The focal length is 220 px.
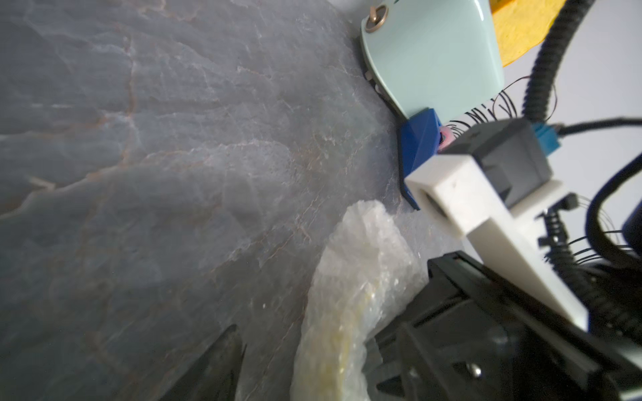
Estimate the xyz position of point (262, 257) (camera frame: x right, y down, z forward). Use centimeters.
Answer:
(-3.4, 3.1, 13.5)

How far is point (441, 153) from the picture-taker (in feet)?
0.36

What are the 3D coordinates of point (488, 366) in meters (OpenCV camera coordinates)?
(0.078, 0.070, 0.103)

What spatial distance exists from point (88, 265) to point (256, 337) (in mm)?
79

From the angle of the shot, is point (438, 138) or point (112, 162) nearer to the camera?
point (112, 162)

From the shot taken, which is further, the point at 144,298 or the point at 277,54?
the point at 277,54

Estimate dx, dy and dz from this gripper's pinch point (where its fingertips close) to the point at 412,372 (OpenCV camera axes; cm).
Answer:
(3.3, 0.6, -1.5)

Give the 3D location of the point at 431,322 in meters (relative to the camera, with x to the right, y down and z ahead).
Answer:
(0.061, 0.061, 0.122)

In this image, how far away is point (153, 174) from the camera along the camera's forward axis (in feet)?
0.34

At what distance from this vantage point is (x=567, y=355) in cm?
8.6

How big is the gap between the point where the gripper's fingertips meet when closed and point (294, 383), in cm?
5.5

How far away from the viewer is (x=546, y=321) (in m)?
0.10

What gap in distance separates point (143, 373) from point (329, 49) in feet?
1.03

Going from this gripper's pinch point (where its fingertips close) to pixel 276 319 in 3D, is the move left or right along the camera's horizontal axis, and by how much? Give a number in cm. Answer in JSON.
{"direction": "left", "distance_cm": 2.5}

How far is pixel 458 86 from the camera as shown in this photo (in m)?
0.34

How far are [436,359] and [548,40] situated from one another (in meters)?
0.14

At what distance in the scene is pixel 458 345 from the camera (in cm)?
10.4

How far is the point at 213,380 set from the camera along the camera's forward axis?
0.224ft

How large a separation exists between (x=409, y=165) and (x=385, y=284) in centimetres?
25.9

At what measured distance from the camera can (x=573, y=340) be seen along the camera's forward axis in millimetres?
88

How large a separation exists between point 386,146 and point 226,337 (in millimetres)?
318

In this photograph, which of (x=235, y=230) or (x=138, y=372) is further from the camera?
(x=235, y=230)

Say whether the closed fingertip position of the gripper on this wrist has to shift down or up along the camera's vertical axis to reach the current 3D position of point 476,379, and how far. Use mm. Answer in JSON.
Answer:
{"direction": "down", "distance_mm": 28}

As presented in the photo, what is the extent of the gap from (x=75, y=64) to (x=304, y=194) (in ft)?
0.43

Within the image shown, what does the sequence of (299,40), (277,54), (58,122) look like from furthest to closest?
(299,40) > (277,54) > (58,122)

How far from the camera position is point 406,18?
291 millimetres

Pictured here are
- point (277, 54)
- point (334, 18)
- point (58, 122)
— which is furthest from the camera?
point (334, 18)
